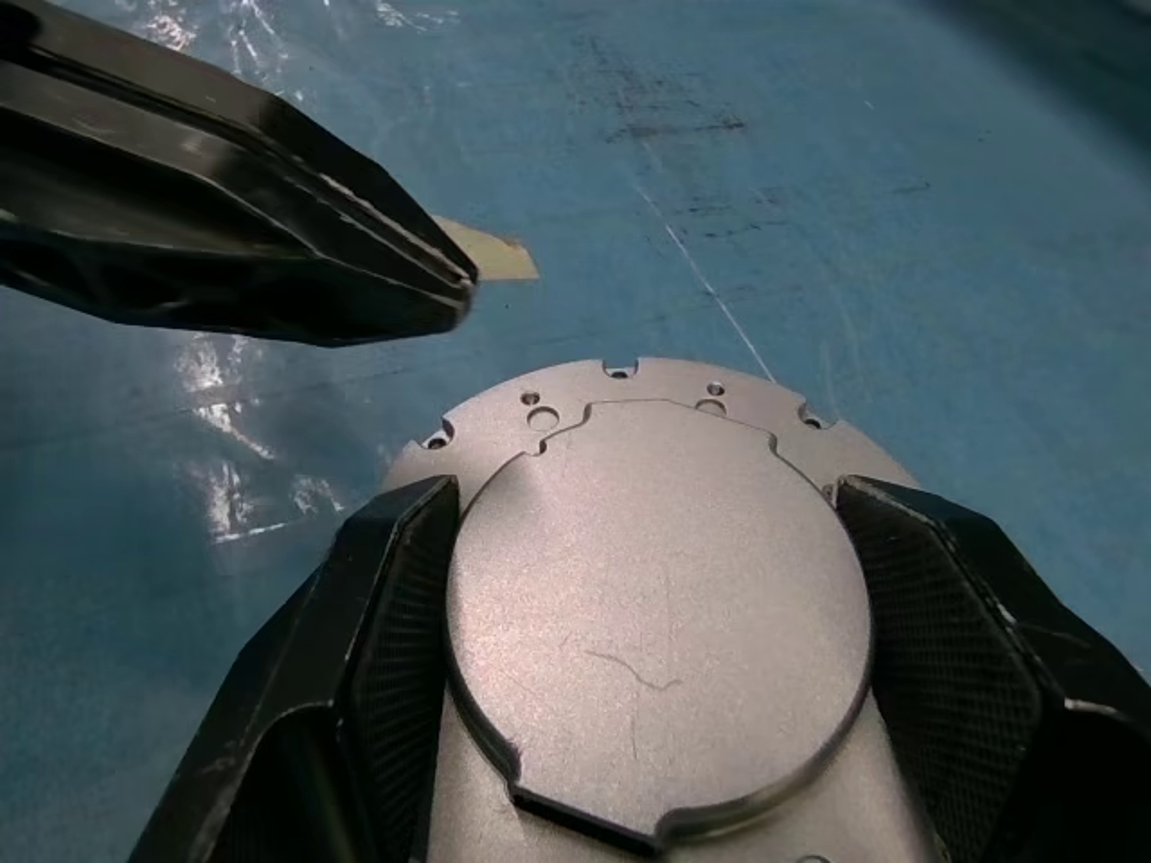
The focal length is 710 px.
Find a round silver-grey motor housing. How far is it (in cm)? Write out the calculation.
Location: (660, 619)
Edges: (448, 629), (868, 604)
Apparent size = sqrt((868 - 448)^2 + (629 - 604)^2) = 421 px
Real size ≈ 5.0 cm
Depth = focal length * real size / apparent size = 710 * 5.0 / 421 = 8.4 cm
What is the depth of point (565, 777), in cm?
7.1
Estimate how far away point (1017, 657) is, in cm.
6.3
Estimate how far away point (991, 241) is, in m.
0.235
